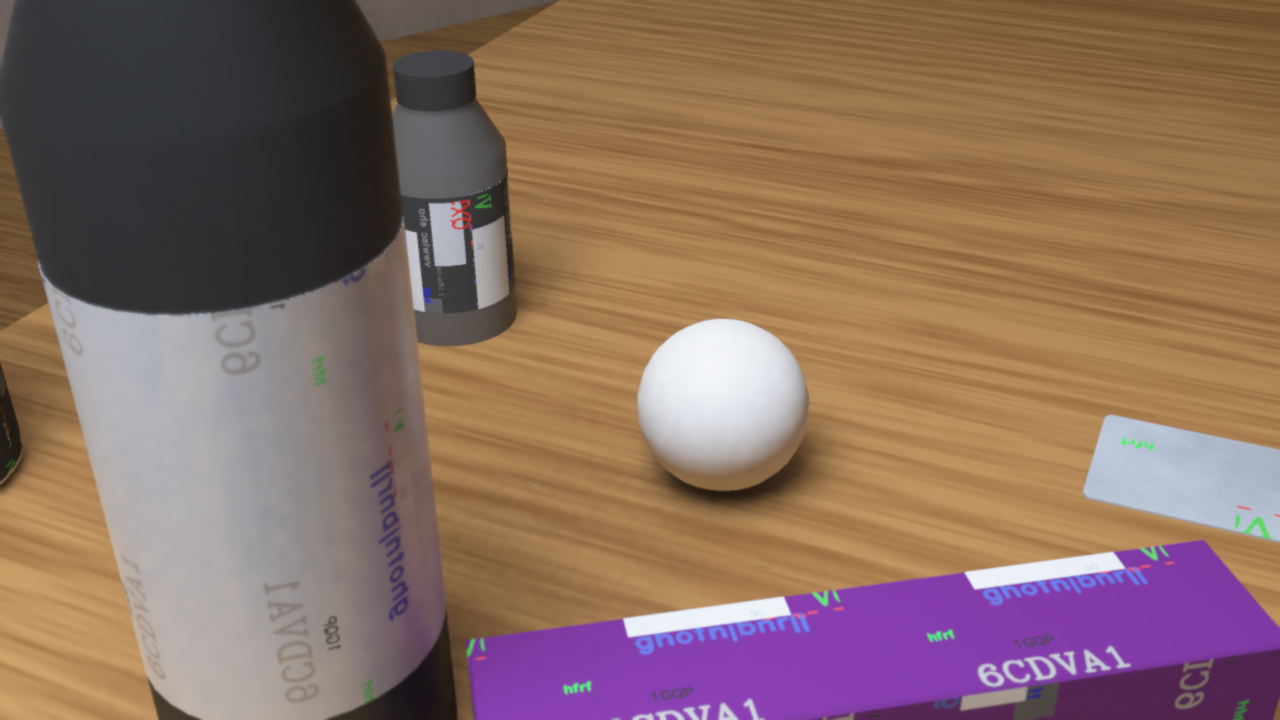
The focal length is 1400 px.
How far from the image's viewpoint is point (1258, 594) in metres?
0.422

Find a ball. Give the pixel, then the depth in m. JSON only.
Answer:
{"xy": [723, 404], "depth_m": 0.435}

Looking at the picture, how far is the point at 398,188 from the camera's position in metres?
0.300

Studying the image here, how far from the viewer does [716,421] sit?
0.436 metres

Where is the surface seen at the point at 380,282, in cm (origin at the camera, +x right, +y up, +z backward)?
(-5.4, 1.6, -29.2)

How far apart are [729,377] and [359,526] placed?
159mm

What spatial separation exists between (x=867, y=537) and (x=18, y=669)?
257 millimetres

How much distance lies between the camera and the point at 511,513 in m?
0.461

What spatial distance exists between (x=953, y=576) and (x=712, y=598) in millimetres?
81

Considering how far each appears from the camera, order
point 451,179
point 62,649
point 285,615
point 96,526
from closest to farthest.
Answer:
1. point 285,615
2. point 62,649
3. point 96,526
4. point 451,179

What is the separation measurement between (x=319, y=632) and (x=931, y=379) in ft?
0.940

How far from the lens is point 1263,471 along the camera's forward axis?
475 mm

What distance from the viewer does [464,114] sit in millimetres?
520

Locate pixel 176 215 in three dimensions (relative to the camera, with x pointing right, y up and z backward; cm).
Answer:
(-8.6, 2.7, -25.9)

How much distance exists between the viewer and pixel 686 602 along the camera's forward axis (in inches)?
16.62

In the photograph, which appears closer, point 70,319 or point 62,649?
point 70,319

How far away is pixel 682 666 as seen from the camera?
0.346 m

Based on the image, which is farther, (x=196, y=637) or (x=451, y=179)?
(x=451, y=179)
